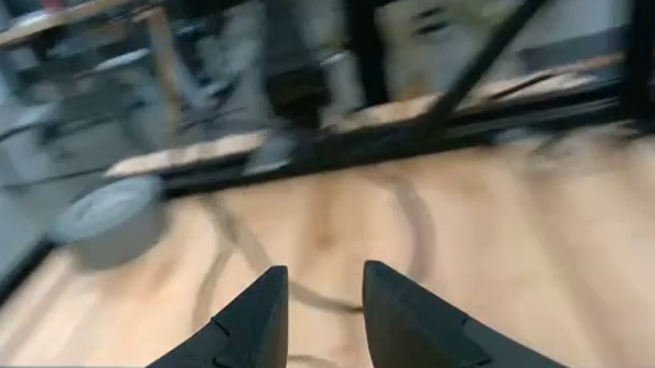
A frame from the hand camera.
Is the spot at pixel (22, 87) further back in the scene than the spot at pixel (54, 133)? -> No.
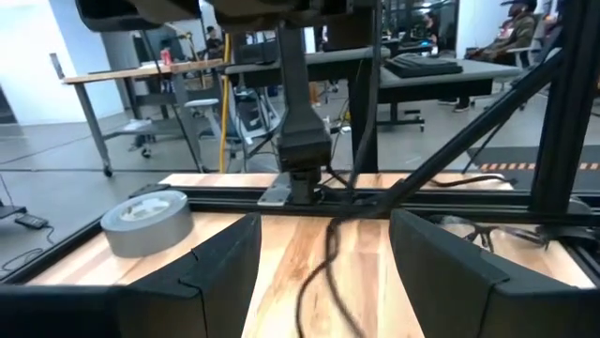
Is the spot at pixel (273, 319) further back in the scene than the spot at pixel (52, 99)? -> No.
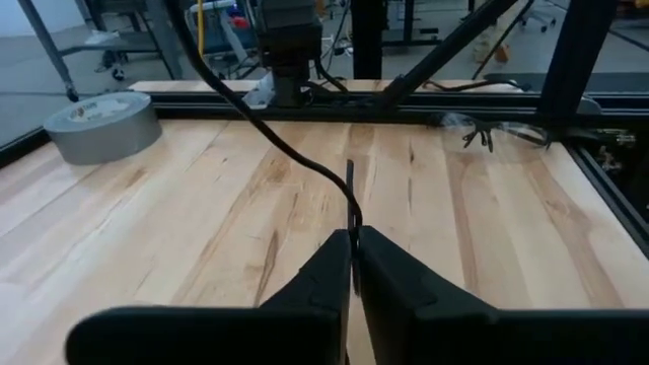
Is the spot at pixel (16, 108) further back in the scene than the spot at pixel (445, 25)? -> No.
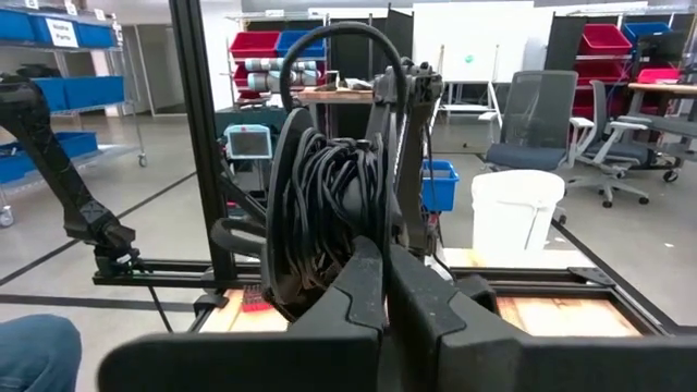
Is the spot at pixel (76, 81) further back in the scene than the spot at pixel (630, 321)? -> Yes.
